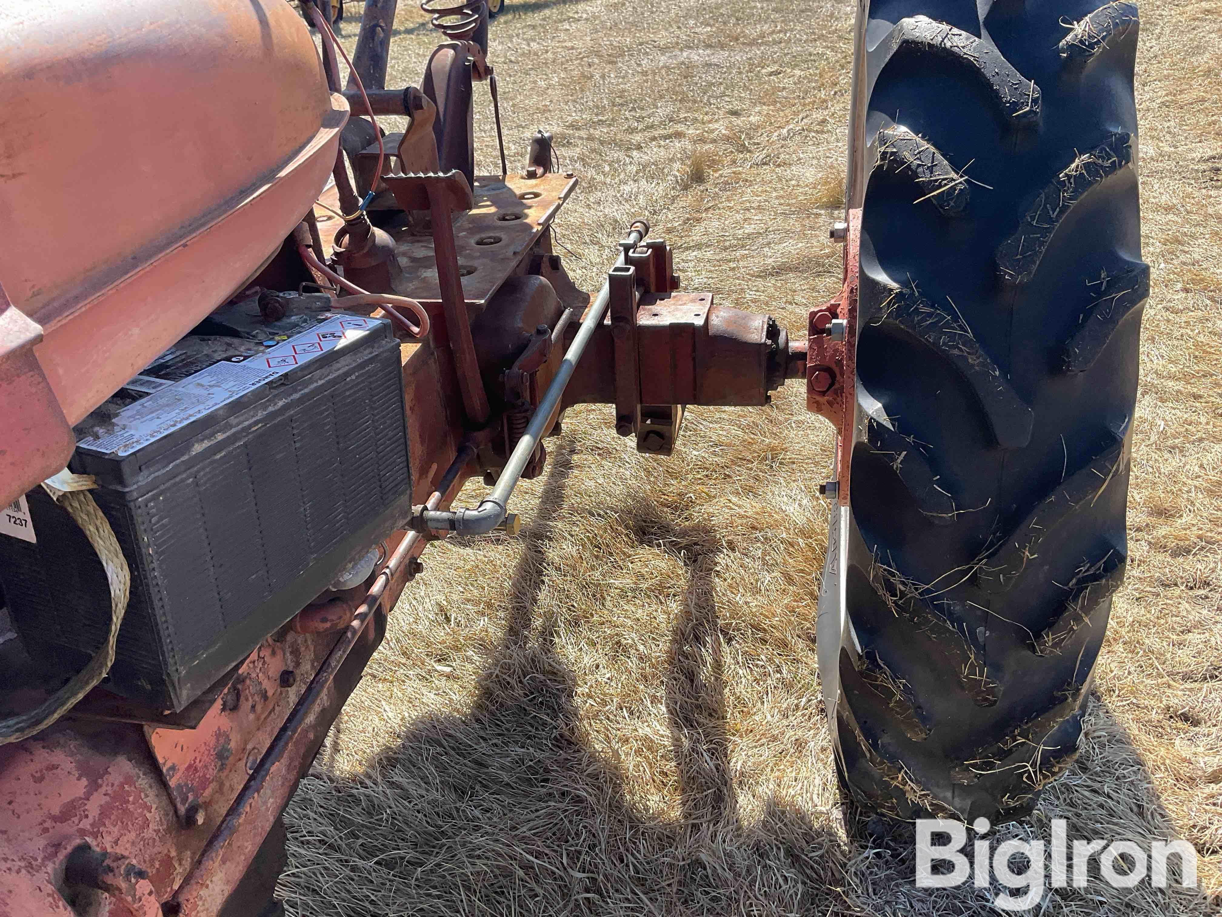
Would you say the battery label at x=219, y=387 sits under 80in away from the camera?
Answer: Yes.
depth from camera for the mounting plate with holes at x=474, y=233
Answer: About 222.6cm.
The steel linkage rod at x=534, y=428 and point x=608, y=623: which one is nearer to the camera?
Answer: The steel linkage rod at x=534, y=428.
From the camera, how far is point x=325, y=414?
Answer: About 150.4cm.
